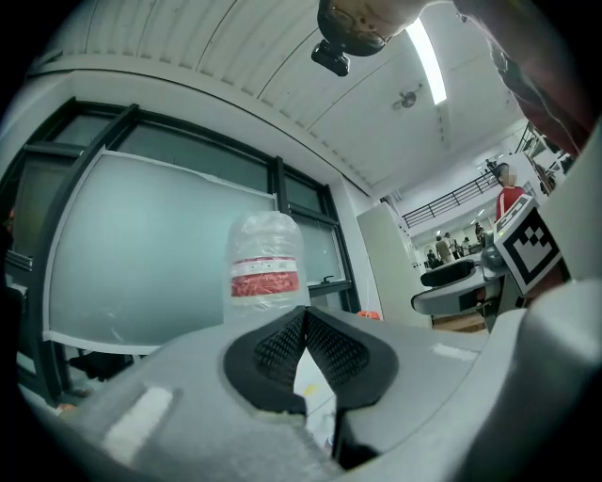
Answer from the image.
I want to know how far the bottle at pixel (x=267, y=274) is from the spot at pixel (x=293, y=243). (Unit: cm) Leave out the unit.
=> 13.0
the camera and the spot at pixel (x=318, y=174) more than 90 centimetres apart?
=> Yes.
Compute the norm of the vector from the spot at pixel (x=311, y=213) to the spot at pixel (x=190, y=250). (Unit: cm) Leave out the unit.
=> 120.9
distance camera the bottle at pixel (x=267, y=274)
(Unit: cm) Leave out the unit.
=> 35.9
